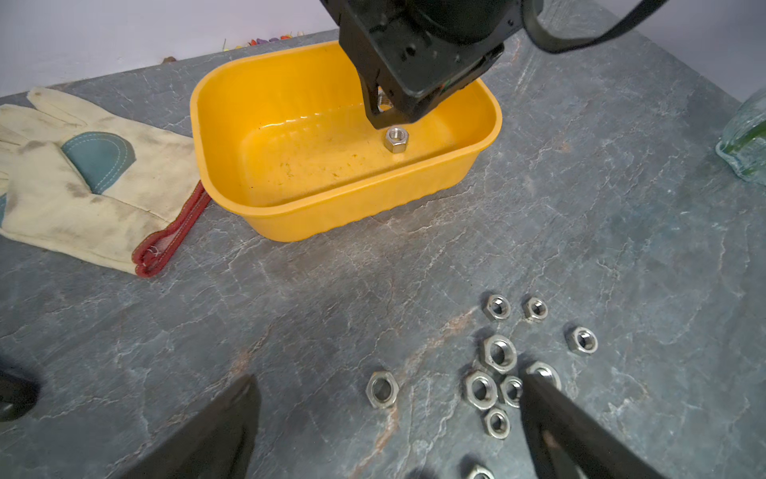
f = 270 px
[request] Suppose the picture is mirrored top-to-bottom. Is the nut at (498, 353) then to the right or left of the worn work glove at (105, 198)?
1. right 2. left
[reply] 1.
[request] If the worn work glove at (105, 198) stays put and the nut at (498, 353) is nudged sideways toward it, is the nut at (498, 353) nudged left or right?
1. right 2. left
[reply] 2.
